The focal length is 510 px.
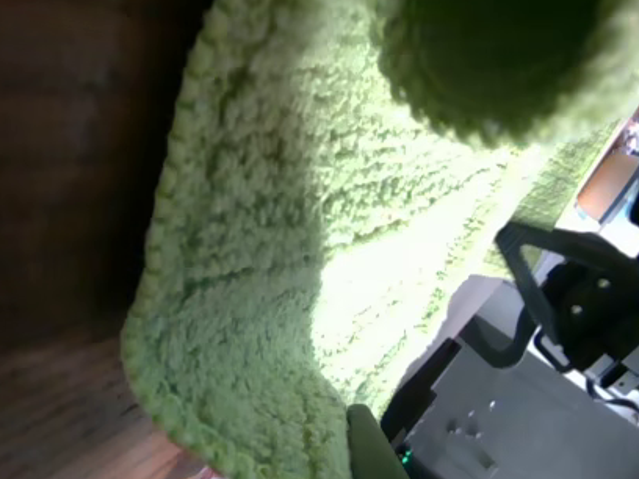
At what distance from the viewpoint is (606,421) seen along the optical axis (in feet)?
9.454

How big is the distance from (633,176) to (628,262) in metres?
1.015

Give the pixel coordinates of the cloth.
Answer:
(281, 234)

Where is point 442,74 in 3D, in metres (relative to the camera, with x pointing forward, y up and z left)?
(0.073, 0.024, -0.018)

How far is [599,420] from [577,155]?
3.184m

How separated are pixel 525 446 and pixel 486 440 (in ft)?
0.737

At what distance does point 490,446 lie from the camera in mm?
3023

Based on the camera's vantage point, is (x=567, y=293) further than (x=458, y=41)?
Yes

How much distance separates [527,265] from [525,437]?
3131mm

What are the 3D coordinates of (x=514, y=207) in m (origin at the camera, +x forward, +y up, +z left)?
(0.279, 0.018, -0.108)

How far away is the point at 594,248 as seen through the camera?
0.282 meters

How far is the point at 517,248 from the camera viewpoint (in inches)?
11.36

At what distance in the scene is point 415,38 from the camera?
73mm

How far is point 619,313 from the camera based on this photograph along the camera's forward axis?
0.285 m

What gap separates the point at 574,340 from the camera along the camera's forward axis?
0.290m

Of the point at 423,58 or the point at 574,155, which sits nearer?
the point at 423,58

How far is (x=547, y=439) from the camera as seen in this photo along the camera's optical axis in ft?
9.654
